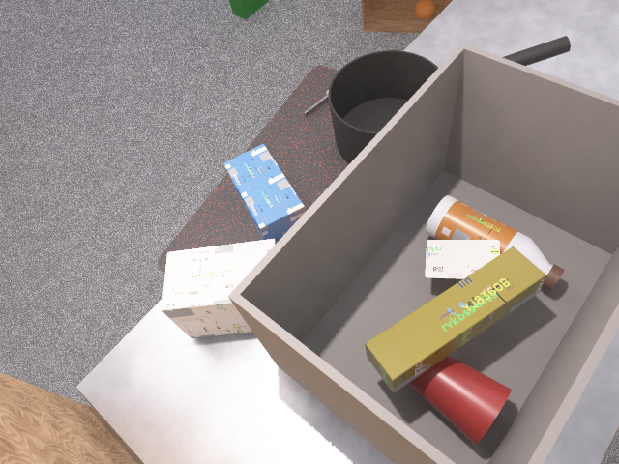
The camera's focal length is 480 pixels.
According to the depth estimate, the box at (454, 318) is 0.489 metres from the camera.
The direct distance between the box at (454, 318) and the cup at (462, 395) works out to 0.079 metres.
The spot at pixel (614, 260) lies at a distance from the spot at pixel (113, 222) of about 1.565 metres.
